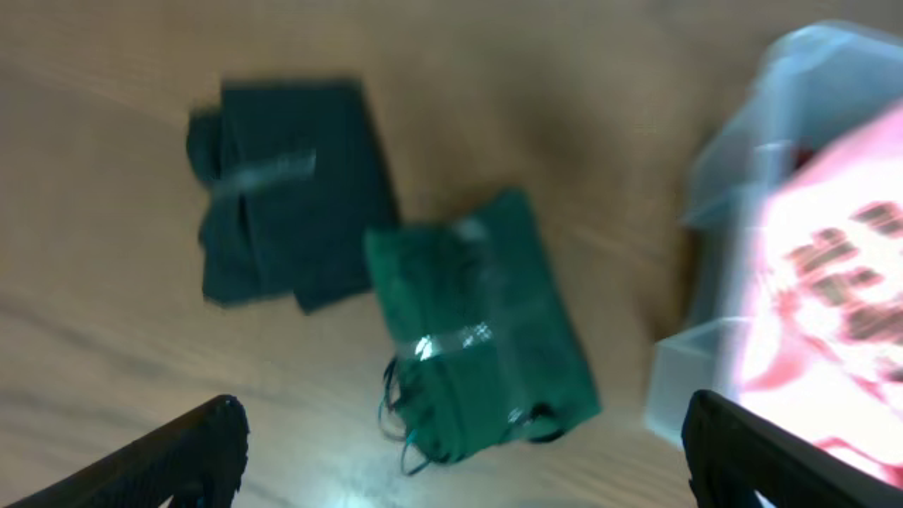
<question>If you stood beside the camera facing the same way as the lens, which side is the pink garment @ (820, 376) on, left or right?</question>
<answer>Right</answer>
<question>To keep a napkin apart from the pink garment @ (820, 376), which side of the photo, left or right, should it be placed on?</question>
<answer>Left</answer>
